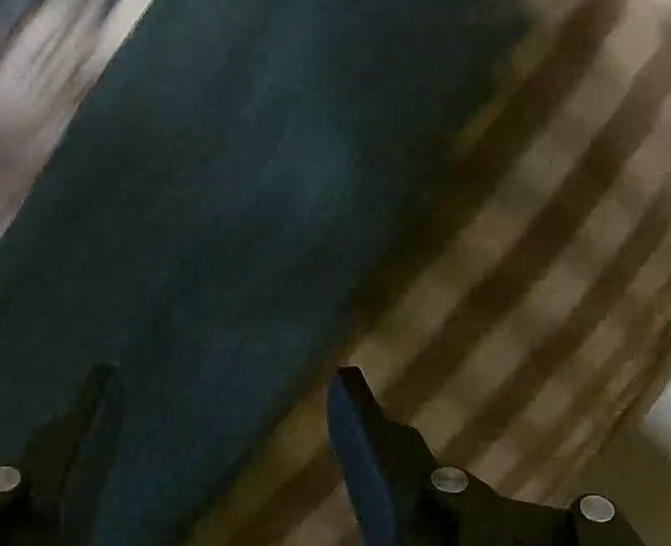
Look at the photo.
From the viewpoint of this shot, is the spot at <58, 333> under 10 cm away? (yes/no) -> no
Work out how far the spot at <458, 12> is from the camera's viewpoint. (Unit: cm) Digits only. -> 18.1
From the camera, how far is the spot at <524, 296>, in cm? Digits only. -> 18.8
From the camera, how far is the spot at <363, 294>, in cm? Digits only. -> 19.1
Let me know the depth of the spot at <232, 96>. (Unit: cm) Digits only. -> 18.8
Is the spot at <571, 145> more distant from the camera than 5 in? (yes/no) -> yes
